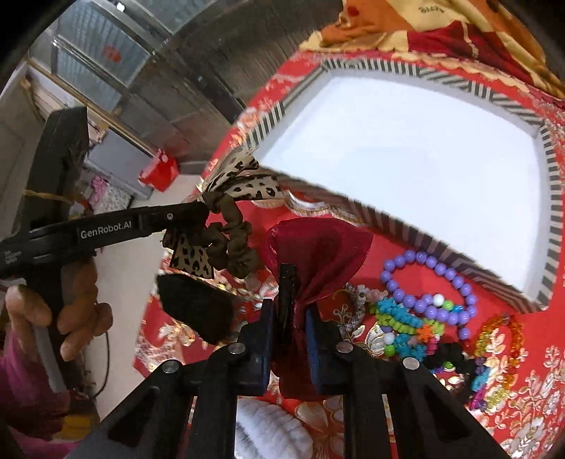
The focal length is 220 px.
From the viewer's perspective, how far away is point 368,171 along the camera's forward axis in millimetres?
188

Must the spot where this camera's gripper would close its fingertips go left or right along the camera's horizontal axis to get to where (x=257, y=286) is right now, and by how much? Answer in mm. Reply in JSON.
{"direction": "left", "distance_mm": 27}

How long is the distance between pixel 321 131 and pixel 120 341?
2471 millimetres

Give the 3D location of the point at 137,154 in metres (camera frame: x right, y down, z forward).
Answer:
(-1.767, -1.158, 1.984)

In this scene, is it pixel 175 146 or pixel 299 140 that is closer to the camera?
pixel 299 140

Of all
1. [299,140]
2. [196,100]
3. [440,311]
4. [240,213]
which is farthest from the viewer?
[196,100]

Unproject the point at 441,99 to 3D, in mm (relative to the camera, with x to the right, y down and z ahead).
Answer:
(196, -189, 168)

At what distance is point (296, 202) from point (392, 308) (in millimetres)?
137

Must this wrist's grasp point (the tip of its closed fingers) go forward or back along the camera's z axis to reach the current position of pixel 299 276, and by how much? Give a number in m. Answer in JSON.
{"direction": "back", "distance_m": 0.019}

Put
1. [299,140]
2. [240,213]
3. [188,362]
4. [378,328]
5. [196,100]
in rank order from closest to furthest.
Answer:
[378,328] < [240,213] < [188,362] < [299,140] < [196,100]

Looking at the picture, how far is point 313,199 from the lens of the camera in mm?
207

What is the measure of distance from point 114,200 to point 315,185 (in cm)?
335.4

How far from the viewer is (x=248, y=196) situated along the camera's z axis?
0.188 metres

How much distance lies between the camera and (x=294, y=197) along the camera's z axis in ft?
0.721

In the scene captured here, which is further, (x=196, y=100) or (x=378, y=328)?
(x=196, y=100)

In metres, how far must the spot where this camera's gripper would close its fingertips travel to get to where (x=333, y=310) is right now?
0.054

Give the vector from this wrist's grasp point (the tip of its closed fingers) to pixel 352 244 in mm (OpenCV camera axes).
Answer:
(33, -40, -21)

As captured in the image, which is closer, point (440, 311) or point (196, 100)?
point (440, 311)

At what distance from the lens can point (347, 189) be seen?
193 mm

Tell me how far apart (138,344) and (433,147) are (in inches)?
18.25

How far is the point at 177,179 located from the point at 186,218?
230.8 cm

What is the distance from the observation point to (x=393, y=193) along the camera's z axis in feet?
0.559

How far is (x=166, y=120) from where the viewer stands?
4.258ft

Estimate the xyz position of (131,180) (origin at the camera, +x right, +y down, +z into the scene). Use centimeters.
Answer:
(-187.8, -85.6, 207.6)

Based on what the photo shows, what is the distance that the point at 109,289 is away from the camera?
2062 mm

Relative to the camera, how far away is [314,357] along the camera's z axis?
0.075m

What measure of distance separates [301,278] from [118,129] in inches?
106.70
